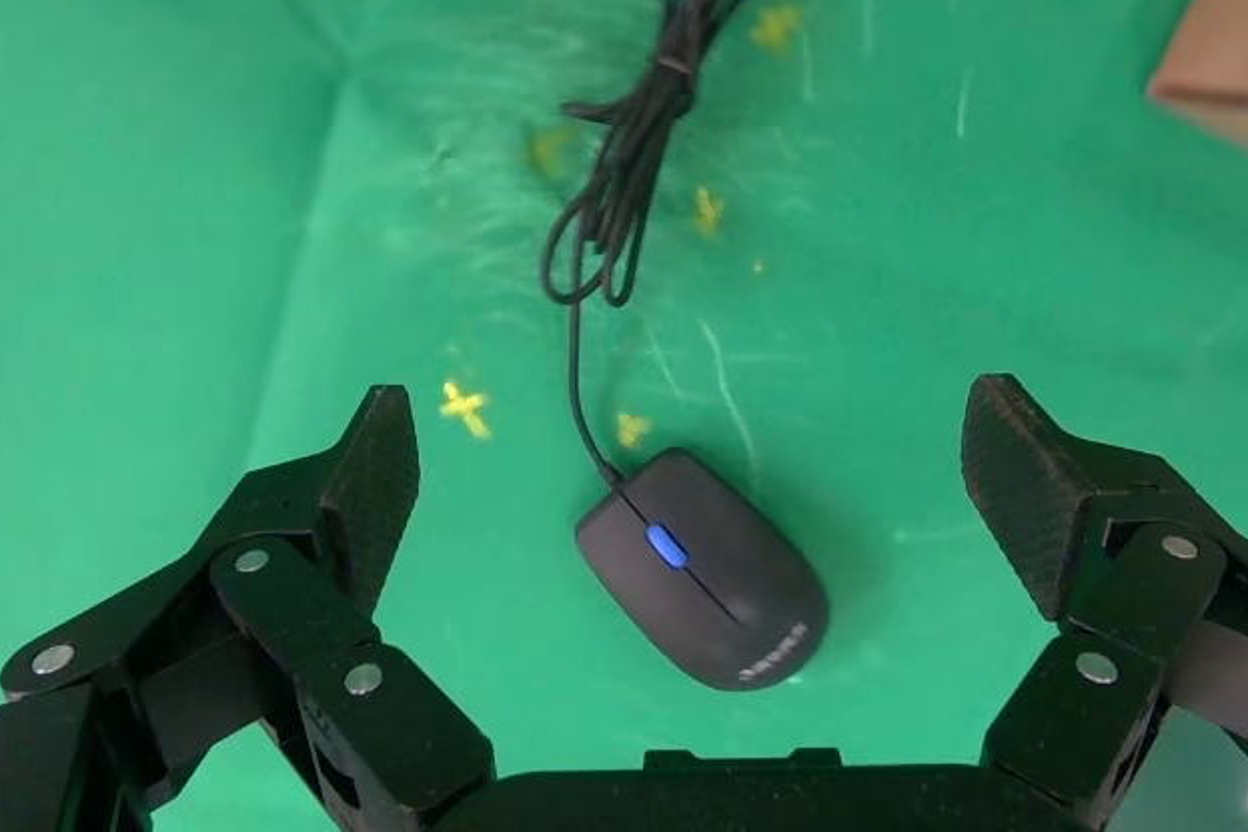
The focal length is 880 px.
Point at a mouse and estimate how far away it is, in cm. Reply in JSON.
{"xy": [712, 582], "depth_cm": 30.6}
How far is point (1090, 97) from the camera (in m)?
0.284
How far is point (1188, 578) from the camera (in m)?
0.094
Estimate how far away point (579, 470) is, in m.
0.289
